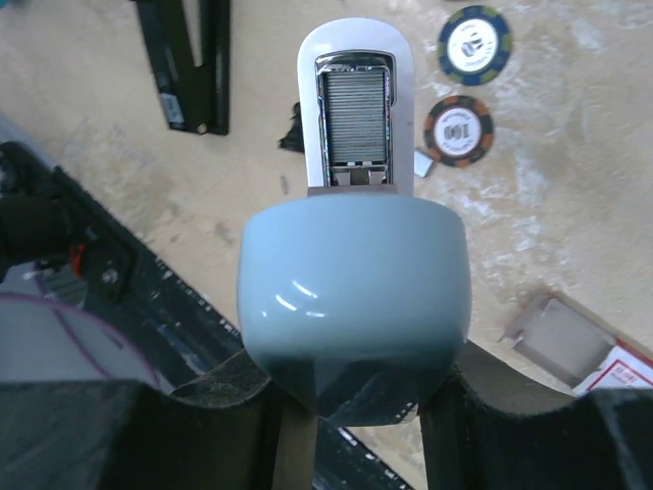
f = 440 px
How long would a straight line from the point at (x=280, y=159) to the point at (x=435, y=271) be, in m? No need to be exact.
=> 0.26 metres
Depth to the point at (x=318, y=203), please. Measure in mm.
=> 72 millimetres
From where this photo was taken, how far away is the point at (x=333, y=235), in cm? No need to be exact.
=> 7 centimetres
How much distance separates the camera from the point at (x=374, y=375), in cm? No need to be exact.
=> 7 centimetres
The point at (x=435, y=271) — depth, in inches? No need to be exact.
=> 3 inches
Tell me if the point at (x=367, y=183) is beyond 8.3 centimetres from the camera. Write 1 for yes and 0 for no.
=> 1
